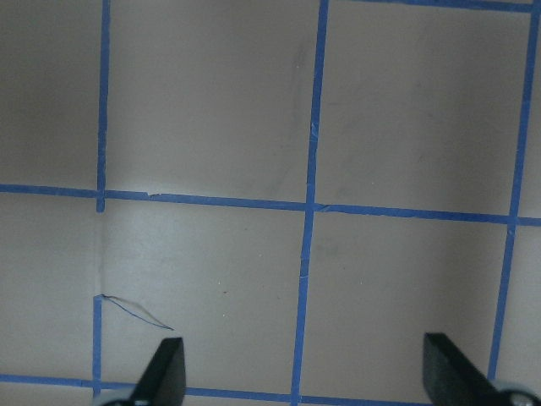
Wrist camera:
what depth is pixel (289,15) at
[metres]
about 0.431 meters
I want to know how far pixel (513,212) is from the camera. [metres]
about 0.455 meters
Between pixel (221,169) and pixel (225,343), what's the distance? [metres]
about 0.212 meters
depth from camera for pixel (221,169)
[metres]
about 0.454 meters
Estimate the camera's range to pixel (225,343). [metres]
about 0.480 meters
Please give distance of pixel (322,102) from pixel (513,212). [metres]
about 0.257 meters
What's the spatial distance between pixel (47,337) and pixel (518,285)? [metres]
about 0.575 meters
